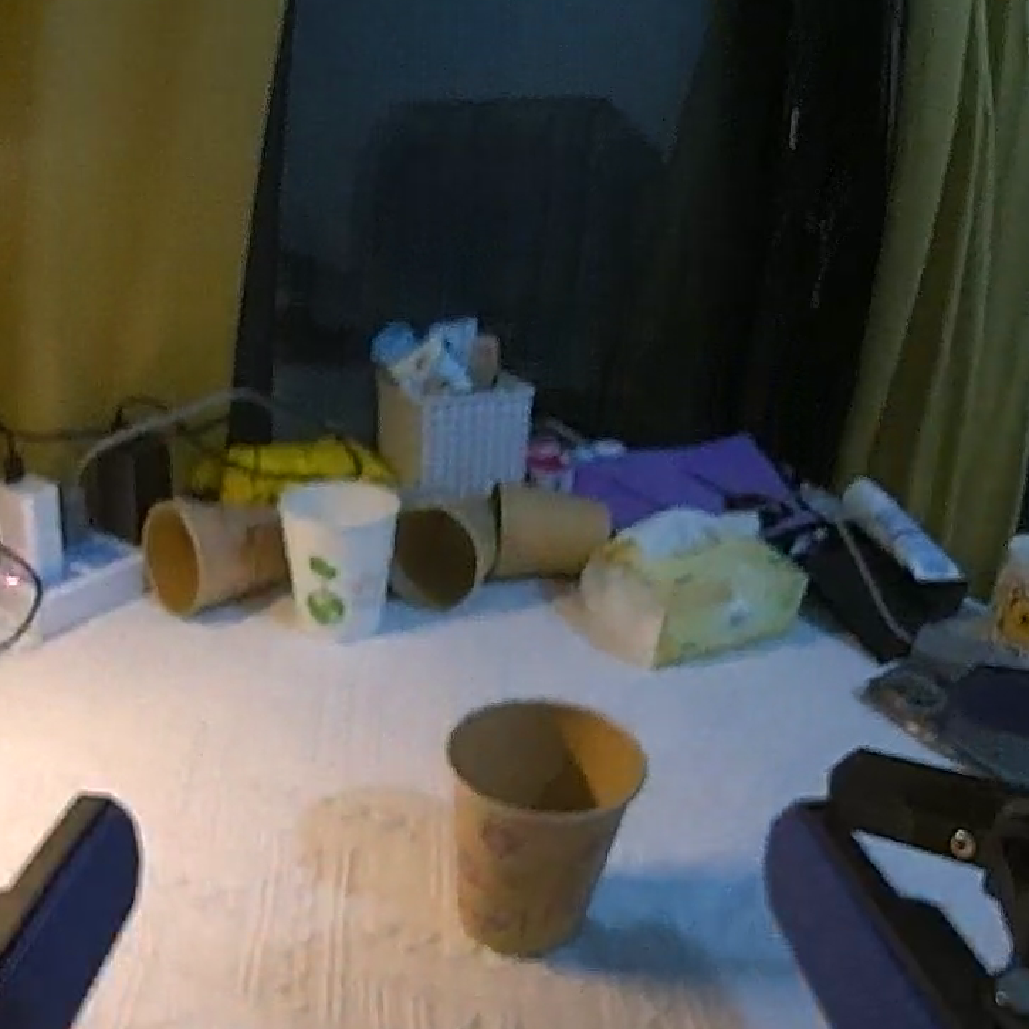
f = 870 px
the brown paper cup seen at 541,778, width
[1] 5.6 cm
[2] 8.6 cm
1
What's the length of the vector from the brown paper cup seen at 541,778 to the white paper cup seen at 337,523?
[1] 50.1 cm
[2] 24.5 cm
2
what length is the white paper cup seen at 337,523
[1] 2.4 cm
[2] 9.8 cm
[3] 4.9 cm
2
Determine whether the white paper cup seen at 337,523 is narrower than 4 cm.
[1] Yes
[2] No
2
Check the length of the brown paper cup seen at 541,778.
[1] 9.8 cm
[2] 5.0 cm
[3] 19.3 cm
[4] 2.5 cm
1
